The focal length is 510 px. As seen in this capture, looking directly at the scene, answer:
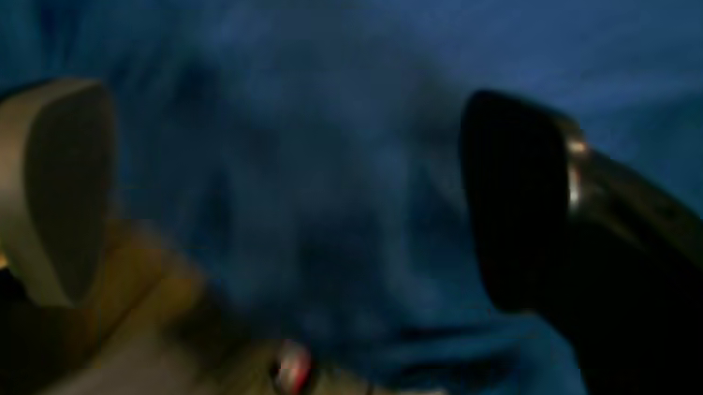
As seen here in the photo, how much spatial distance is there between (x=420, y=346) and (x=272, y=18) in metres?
0.158

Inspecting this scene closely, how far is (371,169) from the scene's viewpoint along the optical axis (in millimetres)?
225

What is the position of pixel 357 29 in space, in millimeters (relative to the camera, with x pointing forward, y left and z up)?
(219, -2, 72)

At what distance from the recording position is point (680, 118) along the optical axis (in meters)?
0.205

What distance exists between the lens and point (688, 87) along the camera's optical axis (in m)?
0.203

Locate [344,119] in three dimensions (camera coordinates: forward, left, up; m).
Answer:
(0.224, 0.004, 0.034)

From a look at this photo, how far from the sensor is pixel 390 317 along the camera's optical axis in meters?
0.232

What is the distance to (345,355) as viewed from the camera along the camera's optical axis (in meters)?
0.242

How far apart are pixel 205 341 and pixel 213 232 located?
11.1 centimetres

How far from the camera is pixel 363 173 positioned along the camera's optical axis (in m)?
0.225

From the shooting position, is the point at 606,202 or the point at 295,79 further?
the point at 295,79

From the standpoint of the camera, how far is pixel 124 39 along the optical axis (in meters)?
0.238

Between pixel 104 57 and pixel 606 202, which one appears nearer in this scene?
pixel 606 202

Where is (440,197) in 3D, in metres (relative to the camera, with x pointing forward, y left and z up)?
(0.221, -0.036, 0.001)

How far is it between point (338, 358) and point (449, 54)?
144 mm

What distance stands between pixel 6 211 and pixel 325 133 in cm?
16.9

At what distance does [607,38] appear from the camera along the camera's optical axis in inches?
8.03

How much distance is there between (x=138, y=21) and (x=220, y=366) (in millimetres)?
212

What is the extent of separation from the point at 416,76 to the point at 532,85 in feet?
0.147

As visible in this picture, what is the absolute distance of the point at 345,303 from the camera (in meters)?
0.238

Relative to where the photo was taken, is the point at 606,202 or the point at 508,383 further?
the point at 508,383
